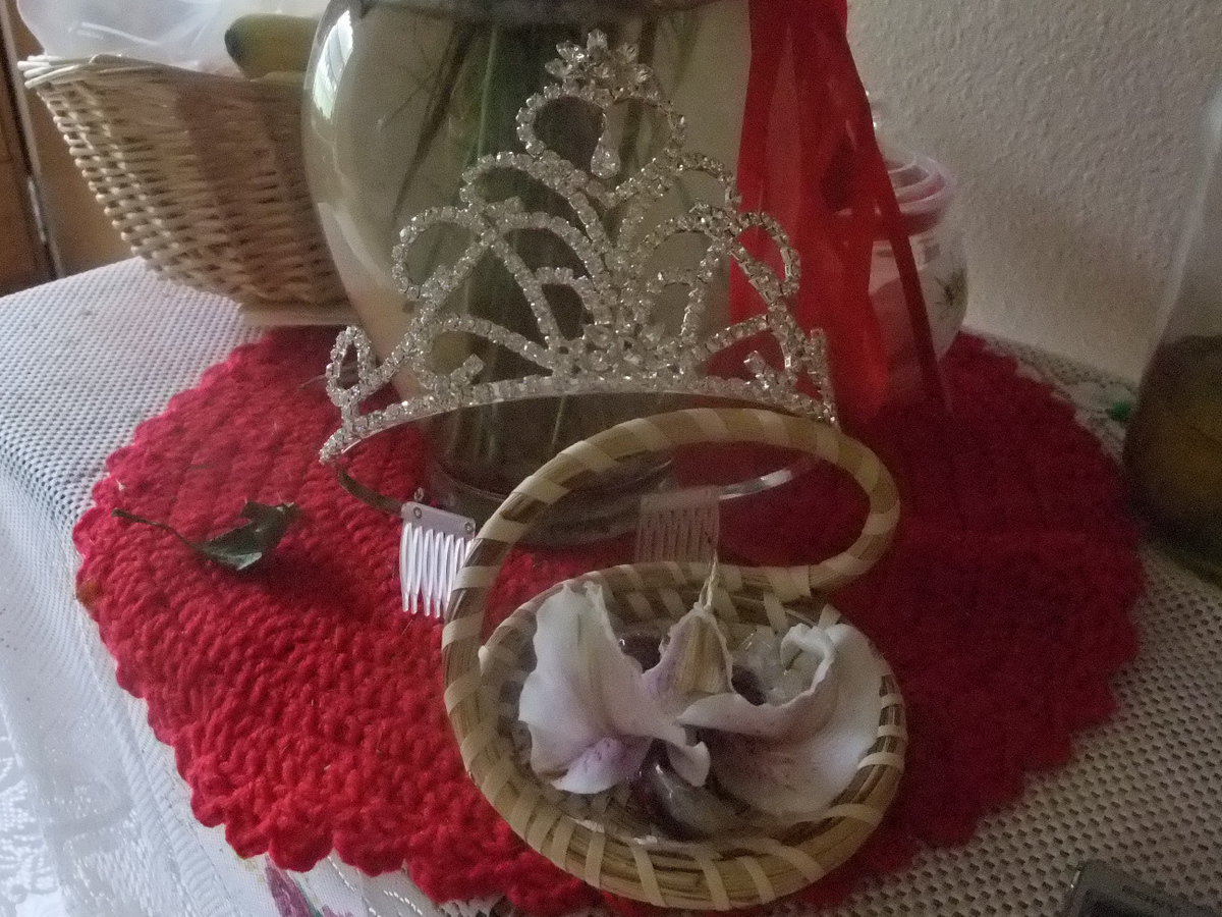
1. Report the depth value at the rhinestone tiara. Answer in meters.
0.458
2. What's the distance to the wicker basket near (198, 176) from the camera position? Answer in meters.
0.574
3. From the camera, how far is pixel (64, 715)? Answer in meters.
0.629
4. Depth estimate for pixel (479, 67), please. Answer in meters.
0.459
